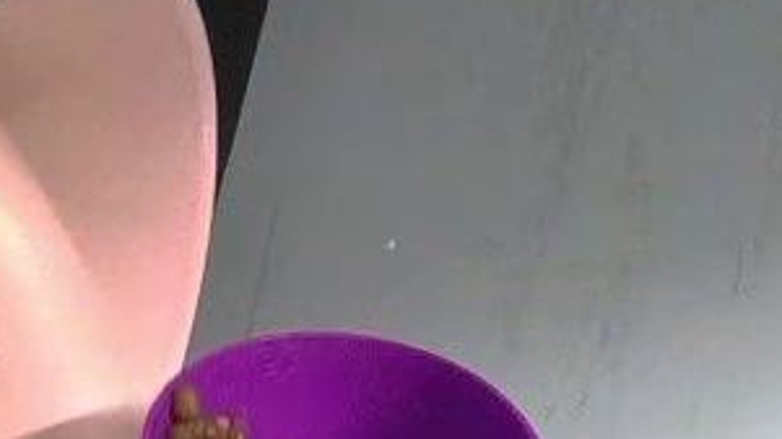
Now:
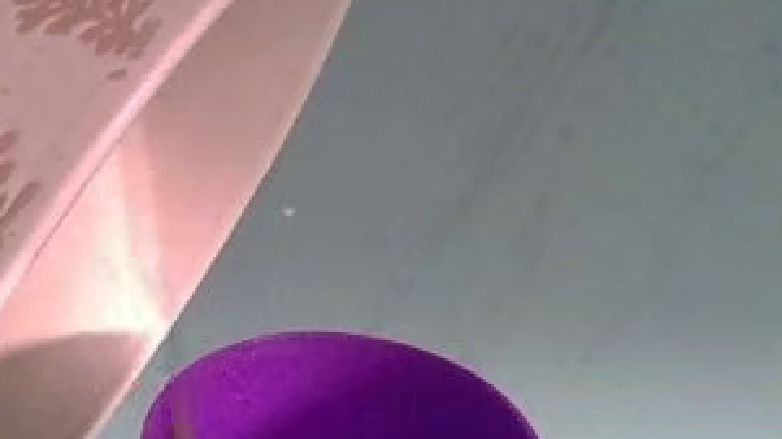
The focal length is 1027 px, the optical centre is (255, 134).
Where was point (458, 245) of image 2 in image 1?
[567, 220]
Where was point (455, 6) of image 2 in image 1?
out of view
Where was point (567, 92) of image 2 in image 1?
[620, 35]
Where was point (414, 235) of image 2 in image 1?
[520, 225]
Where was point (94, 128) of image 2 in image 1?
out of view
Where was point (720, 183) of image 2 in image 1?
out of view
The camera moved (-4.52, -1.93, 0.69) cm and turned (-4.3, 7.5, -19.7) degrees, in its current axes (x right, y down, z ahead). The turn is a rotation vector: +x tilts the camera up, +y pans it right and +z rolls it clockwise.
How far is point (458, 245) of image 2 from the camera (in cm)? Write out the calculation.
Match in image 1: (567, 220)
Lens distortion: small
Without the rotation = (567, 220) rotated by (4.3, -7.5, 19.7) degrees = (394, 217)
Shift in x = 394 − 458 = -64 px
Pixels from centre = 394 − 255 = 139 px
Depth = (focal length × move right − pixels from centre × move ahead) / shift = (1027 × (-4.52) − 139 × 0.69) / (-64) = (-4642.04 − 95.91) / (-64) = -4737.95 / (-64) = 74.0 cm
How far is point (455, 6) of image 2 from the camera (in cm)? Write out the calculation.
Match in image 1: out of view, so can't triangulate
Depth by eye ≈ 76.5 cm
